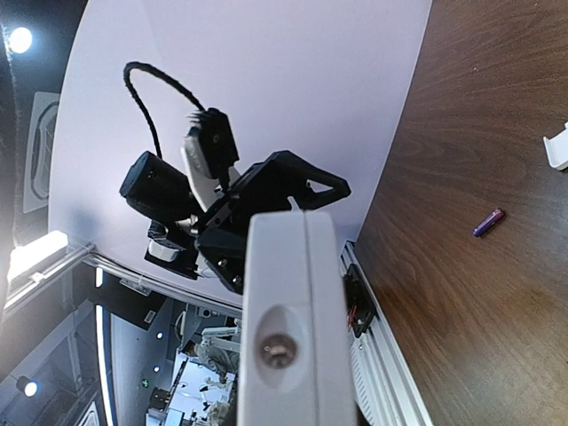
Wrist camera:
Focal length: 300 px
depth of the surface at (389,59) 64.8 centimeters
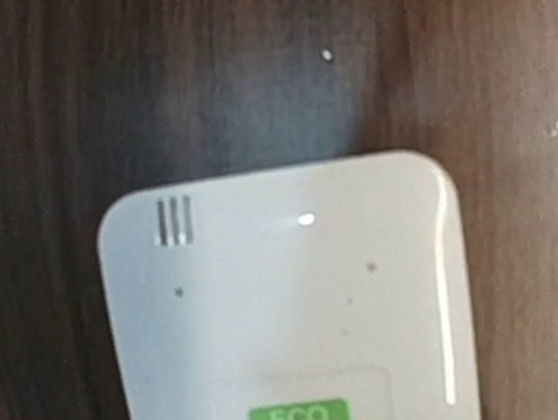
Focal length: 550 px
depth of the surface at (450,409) 7.4 centimeters
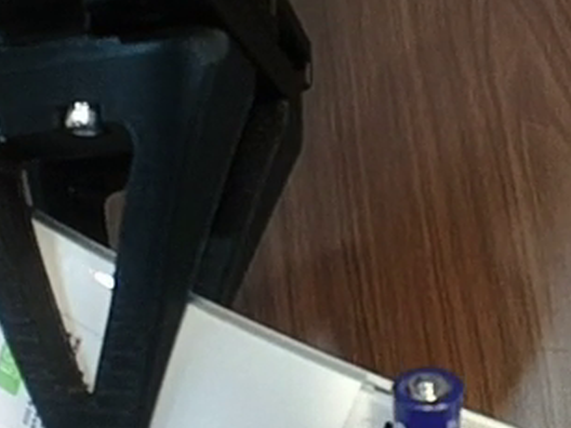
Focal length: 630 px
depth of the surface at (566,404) 22.1 centimeters
